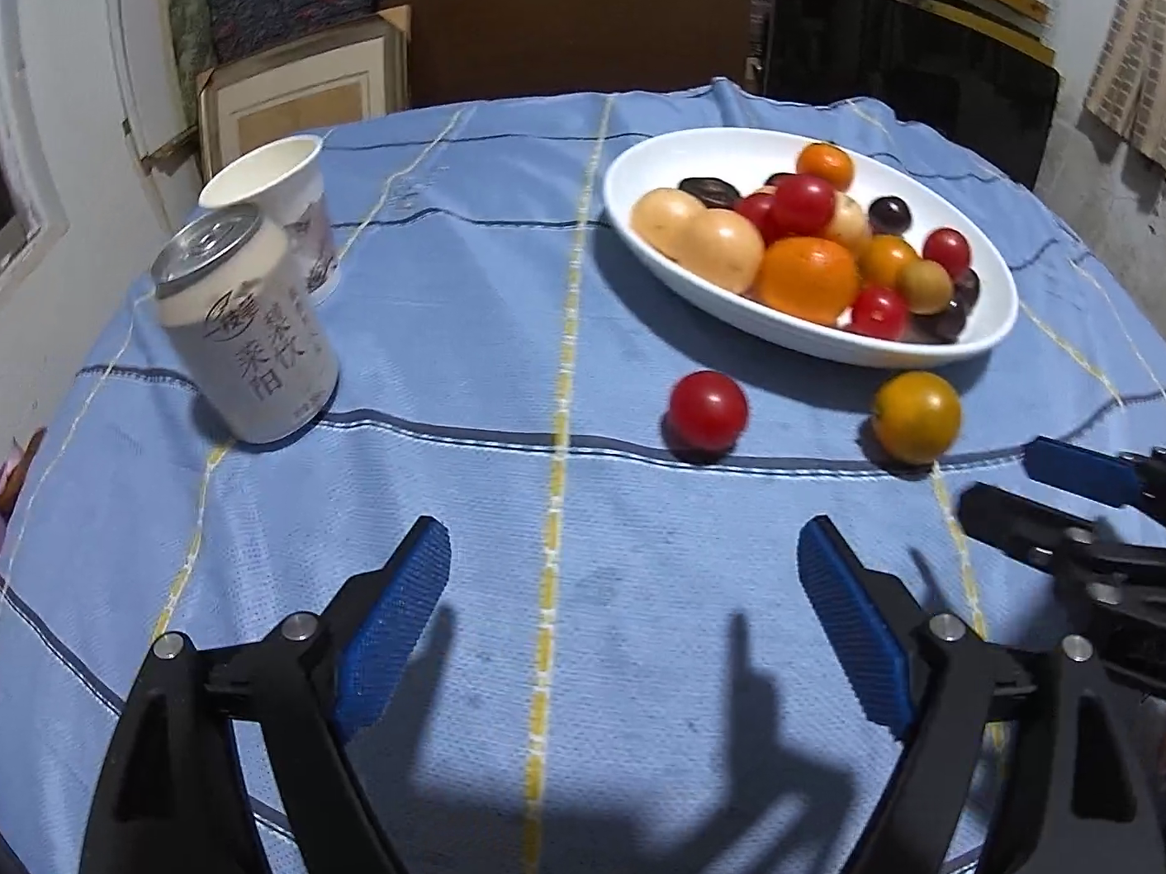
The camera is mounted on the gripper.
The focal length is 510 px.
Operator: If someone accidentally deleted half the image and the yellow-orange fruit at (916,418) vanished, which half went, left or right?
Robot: Right
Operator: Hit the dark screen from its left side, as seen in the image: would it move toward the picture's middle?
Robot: No
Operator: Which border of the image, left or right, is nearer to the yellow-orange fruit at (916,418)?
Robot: Right
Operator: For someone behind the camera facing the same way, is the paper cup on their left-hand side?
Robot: Yes
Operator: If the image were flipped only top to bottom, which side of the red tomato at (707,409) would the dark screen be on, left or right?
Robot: Right
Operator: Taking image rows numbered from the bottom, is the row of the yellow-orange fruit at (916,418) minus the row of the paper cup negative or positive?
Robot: Negative
